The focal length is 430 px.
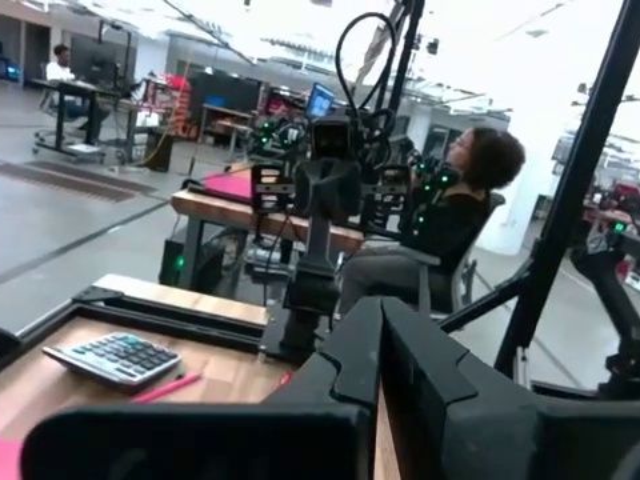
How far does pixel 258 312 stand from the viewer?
2.814 ft

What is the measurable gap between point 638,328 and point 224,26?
16.504 feet

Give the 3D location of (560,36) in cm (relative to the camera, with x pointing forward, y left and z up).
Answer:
(429.6, -249.2, 210.5)

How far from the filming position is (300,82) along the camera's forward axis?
15.956 feet

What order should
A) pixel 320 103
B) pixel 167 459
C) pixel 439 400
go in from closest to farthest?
pixel 167 459
pixel 439 400
pixel 320 103

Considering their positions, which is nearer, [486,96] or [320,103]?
[320,103]

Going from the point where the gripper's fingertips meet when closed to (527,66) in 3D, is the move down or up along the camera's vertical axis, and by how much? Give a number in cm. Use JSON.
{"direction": "up", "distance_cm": 188.6}

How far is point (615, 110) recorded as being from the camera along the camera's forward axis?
1.953 feet

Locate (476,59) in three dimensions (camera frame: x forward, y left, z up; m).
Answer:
(4.594, -1.709, 1.967)

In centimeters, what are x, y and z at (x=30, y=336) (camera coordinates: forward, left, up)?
(62.3, 40.4, -13.5)

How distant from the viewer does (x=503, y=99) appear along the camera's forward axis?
181.67 inches

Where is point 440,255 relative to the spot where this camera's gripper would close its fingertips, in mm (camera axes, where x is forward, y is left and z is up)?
(1659, -486, -44)

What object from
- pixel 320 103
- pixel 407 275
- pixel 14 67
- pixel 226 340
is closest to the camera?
pixel 226 340

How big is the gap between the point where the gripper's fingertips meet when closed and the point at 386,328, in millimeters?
23

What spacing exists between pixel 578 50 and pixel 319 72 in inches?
106.90

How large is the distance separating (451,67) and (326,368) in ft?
17.02

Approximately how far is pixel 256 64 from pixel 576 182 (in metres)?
4.75

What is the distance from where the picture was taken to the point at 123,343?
642 millimetres

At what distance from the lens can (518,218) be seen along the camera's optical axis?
4.82 metres

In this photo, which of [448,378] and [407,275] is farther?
[407,275]

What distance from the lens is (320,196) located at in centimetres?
51.9

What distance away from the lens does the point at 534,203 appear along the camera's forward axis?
4.74m

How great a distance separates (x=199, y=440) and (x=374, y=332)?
2.05 inches

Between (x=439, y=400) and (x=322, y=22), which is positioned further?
(x=322, y=22)

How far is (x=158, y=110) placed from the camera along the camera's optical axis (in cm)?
509.9

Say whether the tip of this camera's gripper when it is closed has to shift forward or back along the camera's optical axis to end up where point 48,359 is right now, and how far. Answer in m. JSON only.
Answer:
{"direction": "forward", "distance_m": 0.497}

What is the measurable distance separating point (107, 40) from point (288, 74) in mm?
2042
